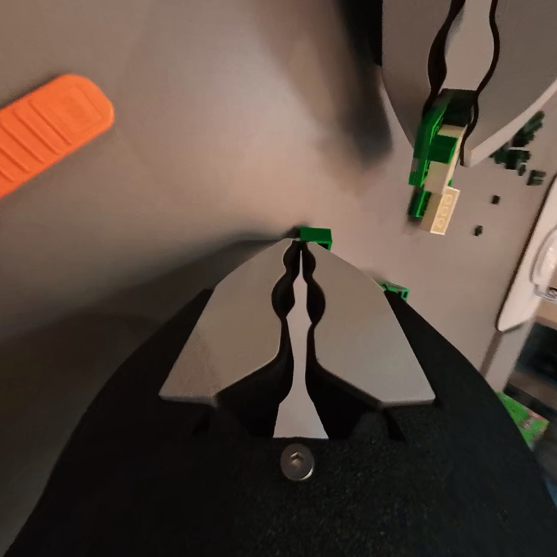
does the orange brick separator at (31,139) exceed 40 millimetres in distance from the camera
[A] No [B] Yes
[B]
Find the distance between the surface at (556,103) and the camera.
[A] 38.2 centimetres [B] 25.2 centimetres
[B]
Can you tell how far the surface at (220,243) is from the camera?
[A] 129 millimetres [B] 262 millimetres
[A]
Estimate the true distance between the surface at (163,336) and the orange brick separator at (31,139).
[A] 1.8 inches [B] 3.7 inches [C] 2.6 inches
[C]
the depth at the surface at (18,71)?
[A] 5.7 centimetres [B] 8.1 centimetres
[B]
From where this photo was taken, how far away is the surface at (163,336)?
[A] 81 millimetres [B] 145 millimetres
[A]
